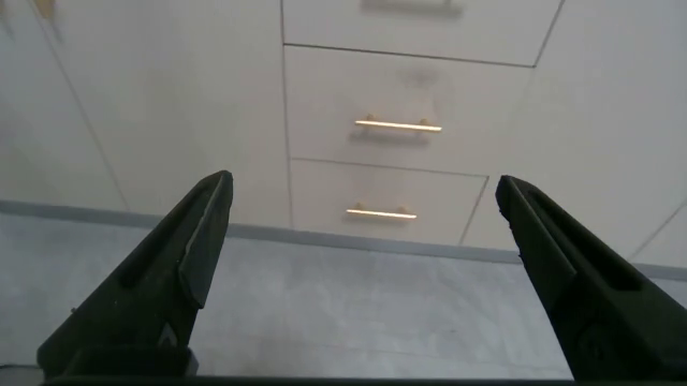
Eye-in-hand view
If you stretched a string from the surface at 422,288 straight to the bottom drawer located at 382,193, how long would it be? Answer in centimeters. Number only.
27.6

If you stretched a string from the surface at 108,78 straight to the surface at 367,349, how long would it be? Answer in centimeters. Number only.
70.7

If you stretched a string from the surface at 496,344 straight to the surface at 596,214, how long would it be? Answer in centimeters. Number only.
34.6

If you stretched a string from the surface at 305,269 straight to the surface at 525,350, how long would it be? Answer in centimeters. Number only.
51.7

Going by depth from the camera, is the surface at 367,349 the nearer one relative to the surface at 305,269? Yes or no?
yes

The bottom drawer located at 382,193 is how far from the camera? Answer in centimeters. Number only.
72.1

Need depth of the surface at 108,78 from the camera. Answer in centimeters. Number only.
60.0

